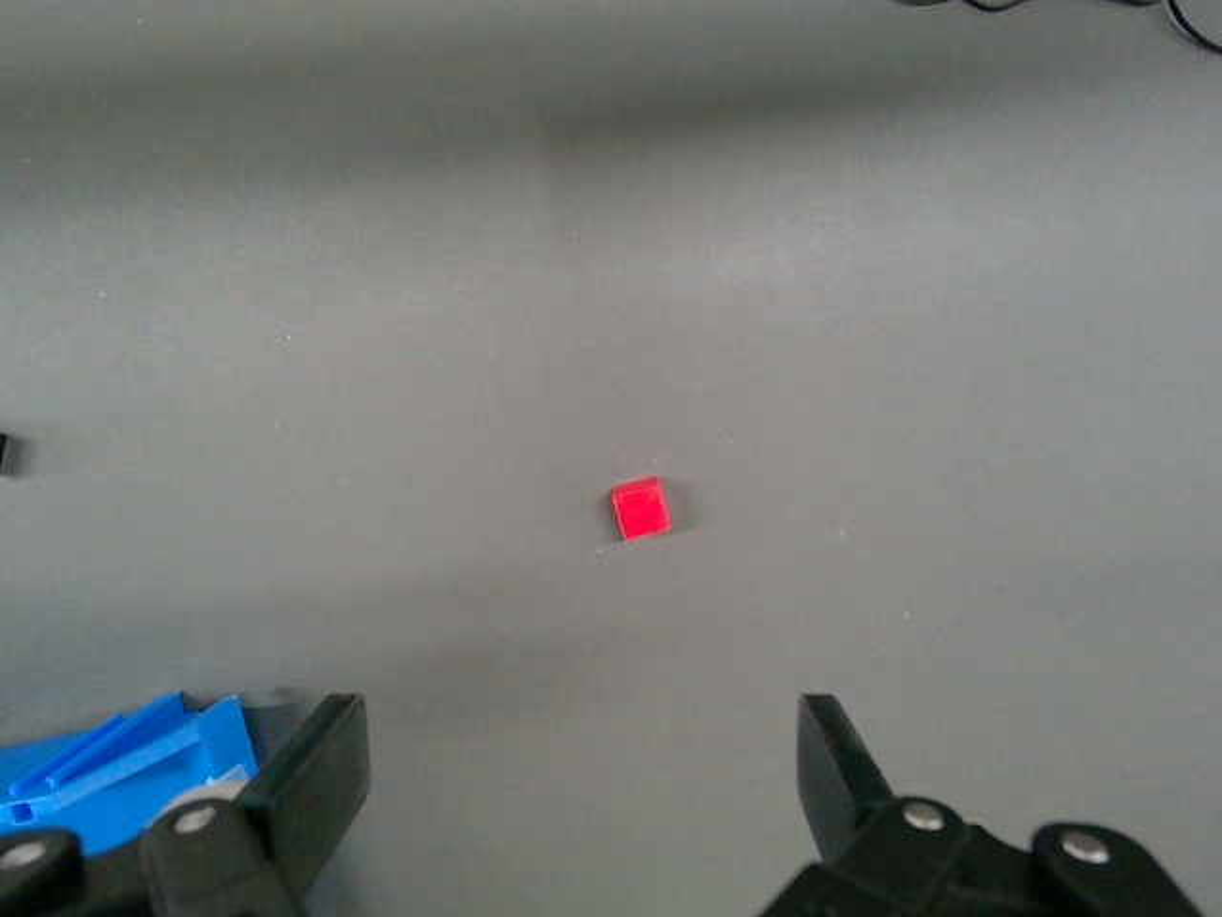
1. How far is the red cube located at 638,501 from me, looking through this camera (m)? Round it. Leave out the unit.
0.57
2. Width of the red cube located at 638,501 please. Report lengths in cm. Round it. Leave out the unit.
4
